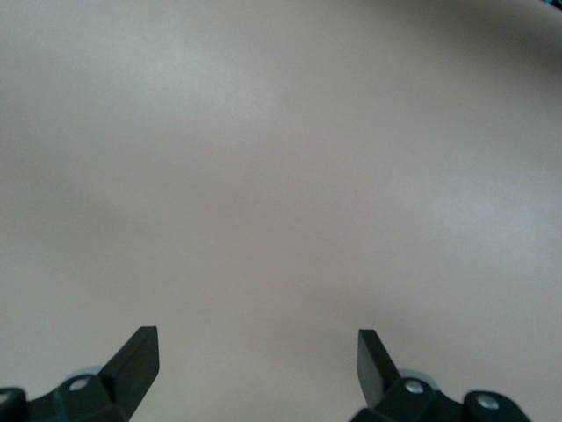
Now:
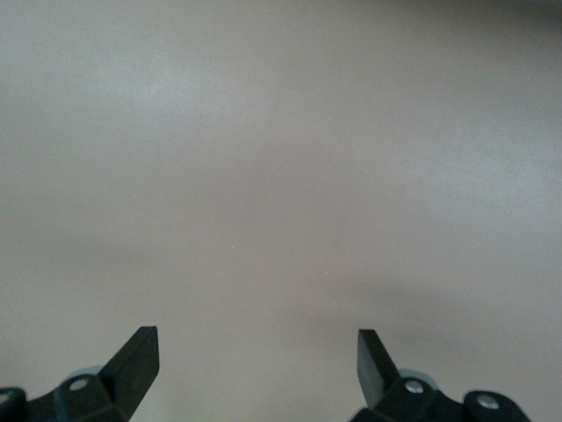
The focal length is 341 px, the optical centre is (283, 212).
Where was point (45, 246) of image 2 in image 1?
[18, 207]
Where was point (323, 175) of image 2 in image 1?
[317, 185]
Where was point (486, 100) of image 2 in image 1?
[492, 140]
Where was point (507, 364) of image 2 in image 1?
hidden
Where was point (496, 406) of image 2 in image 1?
on the gripper
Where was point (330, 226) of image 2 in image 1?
[315, 238]
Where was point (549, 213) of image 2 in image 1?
[535, 264]
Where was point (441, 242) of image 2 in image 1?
[423, 274]
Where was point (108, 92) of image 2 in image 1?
[112, 61]
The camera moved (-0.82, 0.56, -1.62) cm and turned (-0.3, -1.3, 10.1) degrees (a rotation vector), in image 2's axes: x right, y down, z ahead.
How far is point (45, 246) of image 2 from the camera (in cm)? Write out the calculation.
Same point in image 1: (18, 207)
Lens distortion: small
Corrected for the turn = (18, 207) rotated by (0.3, 1.3, -10.1) degrees = (33, 250)
Shift in x = 33 − 45 = -12 px
Pixels from centre = 33 − 283 = -250 px
Depth = (focal length × move right − pixels from centre × move ahead) / shift = (341 × (-0.82) − (-250) × (-1.62)) / (-12) = (-279.62 − 405) / (-12) = -684.62 / (-12) = 57.1 cm
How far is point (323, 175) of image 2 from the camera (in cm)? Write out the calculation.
Same point in image 1: (317, 185)
Lens distortion: small
Corrected for the turn = (317, 185) rotated by (0.3, 1.3, -10.1) degrees = (319, 177)
Shift in x = 319 − 323 = -4 px, too small to triangulate
Depth by eye ≈ 54.2 cm
